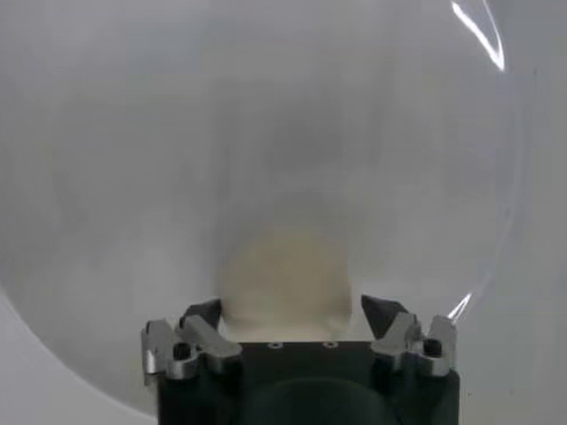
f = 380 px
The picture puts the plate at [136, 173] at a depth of 8.1 in.
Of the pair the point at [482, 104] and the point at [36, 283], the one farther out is the point at [482, 104].
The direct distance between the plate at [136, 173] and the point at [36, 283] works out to 3.0 in.
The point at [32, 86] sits 7.2 in from the camera.
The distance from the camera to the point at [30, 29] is 7.0 in.
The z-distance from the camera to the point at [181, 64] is 8.1 in.
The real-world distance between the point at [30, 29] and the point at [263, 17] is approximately 4.6 in.
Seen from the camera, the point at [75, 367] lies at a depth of 8.2 in.
